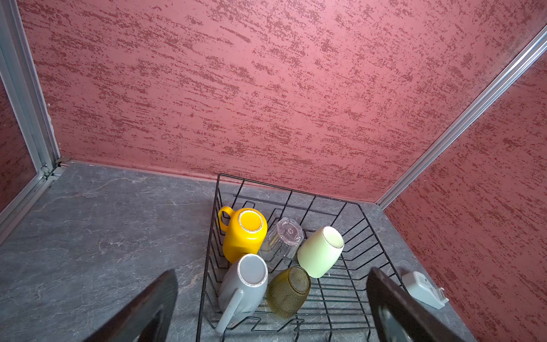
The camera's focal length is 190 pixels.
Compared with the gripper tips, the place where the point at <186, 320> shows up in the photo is lower.
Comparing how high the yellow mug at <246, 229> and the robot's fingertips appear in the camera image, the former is higher.
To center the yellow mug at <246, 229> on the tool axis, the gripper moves 5 centimeters to the left and 18 centimeters down.
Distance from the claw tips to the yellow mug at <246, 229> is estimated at 29 centimeters.
